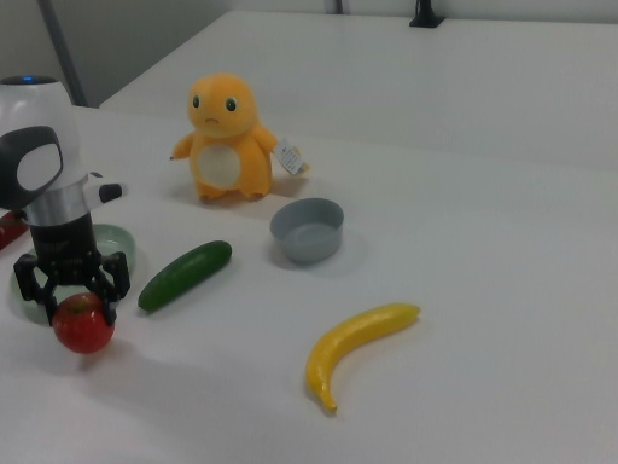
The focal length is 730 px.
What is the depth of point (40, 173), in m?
0.823
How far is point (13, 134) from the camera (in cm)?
80.1
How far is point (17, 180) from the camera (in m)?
0.793
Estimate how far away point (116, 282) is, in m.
0.971
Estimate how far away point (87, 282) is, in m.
0.967
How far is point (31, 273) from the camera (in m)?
0.981
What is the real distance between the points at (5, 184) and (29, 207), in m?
0.116
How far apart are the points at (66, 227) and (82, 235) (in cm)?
2.4
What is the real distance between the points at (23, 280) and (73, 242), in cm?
11.0
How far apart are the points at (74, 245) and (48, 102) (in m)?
0.192
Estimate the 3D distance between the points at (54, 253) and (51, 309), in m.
0.116
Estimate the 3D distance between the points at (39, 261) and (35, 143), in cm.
22.1
